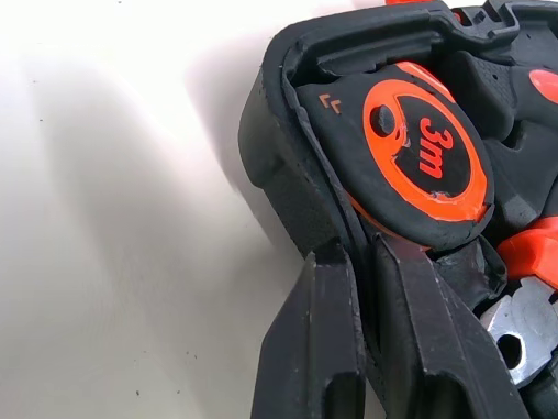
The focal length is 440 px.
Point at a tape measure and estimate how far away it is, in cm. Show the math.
Position in the image: (406, 155)
Edges: (363, 74), (457, 245)
Size in pixels = √((457 - 363)² + (245 - 74)²) = 195 px
Actual size ≈ 5.2 cm
Distance from the camera = focal length × actual size / size in pixels = 440 × 5.2 / 195 = 11.7 cm
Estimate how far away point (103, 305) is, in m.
0.099
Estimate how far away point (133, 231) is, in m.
0.108
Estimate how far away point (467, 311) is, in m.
0.072
